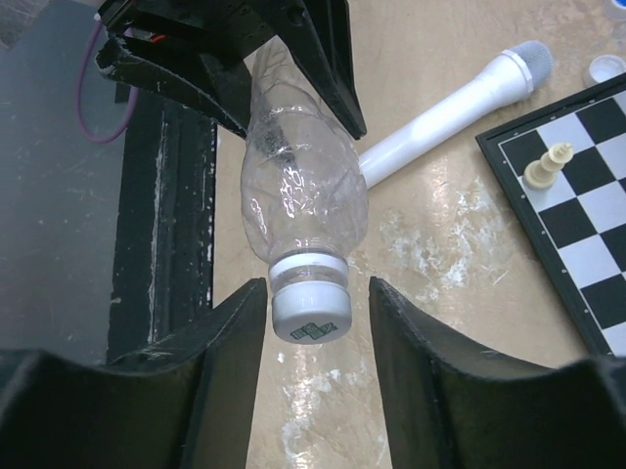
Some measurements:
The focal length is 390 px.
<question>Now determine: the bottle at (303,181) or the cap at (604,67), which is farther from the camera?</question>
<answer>cap</answer>
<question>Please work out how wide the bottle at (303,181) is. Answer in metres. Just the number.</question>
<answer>0.056</answer>
